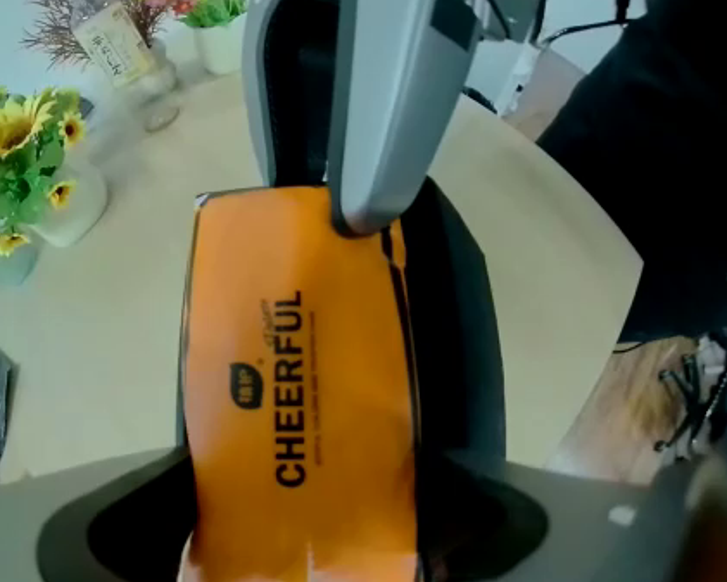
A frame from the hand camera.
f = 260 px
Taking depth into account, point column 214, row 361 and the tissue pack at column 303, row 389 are 32 mm apart.
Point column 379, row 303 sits 96 mm from the camera.
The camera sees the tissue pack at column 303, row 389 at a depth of 76 mm.
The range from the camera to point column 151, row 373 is 170 mm.
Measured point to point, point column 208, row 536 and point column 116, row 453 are 204 mm apart.
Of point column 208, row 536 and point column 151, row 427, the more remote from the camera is point column 151, row 427.
